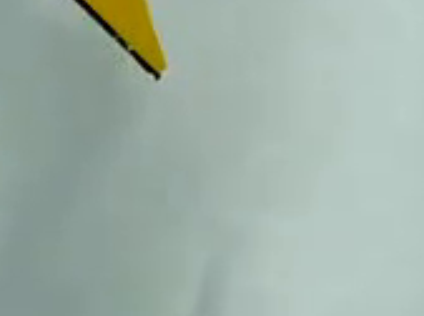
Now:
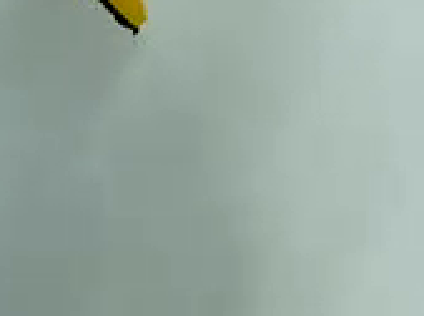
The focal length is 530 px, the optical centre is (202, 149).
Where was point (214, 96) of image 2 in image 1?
[212, 123]
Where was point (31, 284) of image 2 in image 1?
[67, 276]
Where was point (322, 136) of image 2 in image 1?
[298, 153]
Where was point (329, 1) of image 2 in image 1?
[301, 46]
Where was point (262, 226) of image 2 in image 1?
[252, 225]
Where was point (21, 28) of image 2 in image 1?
[55, 71]
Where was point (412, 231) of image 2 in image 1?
[374, 227]
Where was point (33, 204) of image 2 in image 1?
[69, 211]
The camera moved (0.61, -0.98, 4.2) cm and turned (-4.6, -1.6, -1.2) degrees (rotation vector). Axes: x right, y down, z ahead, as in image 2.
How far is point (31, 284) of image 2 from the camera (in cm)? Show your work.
In image 1: (67, 276)
Lens distortion: too large to triangulate
Estimated depth ≈ 15.1 cm
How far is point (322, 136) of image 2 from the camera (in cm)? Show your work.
In image 1: (298, 153)
Lens distortion: small
Without the rotation = (298, 153) rotated by (4.6, 1.6, 1.2) degrees = (314, 112)
Parallax in y = 112 − 136 = -24 px
Pixels from centre = 112 − 149 = -37 px
Depth = (focal length × move down − pixels from centre × move ahead) / parallax = (530 × (-0.98) − (-37) × 4.2) / (-24) = (-519.4 − (-155.4)) / (-24) = -364 / (-24) = 15.2 cm
